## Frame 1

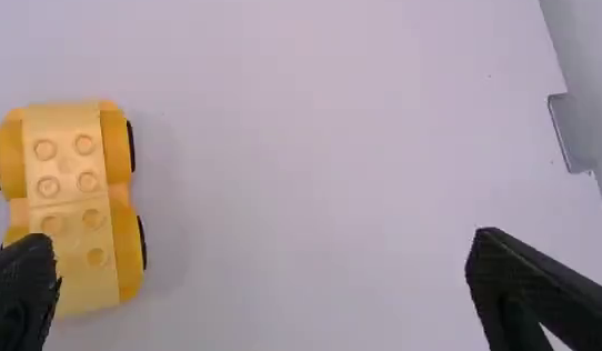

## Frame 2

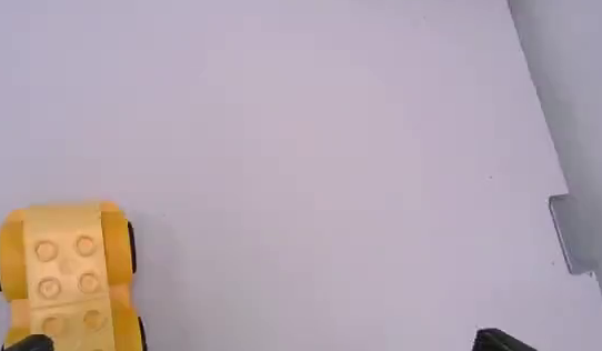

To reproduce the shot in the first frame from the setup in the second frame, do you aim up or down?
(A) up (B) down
(B) down

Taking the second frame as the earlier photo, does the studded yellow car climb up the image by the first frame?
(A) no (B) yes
(B) yes

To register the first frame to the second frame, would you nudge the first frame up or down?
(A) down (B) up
(A) down

